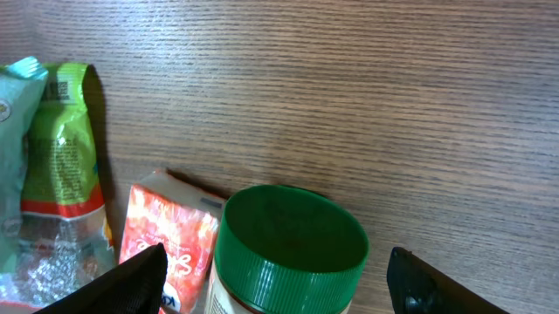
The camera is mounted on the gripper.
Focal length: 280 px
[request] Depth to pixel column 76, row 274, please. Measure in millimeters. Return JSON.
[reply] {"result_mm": 176}
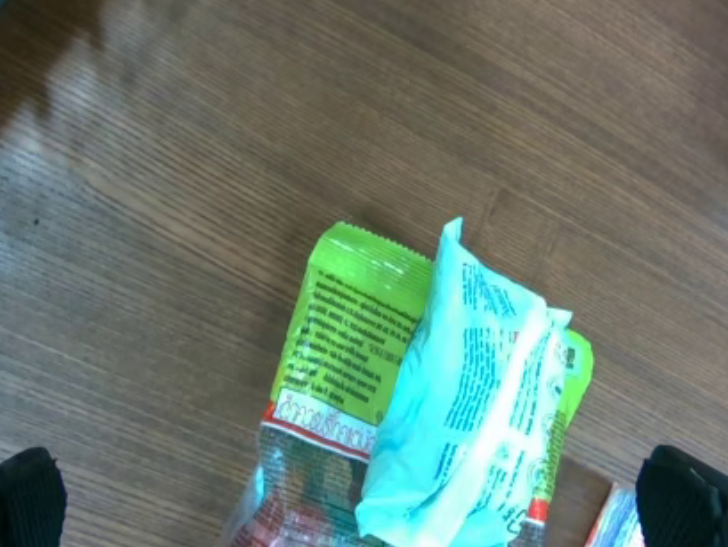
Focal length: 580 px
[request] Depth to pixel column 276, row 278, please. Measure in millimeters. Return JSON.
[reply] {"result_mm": 242}
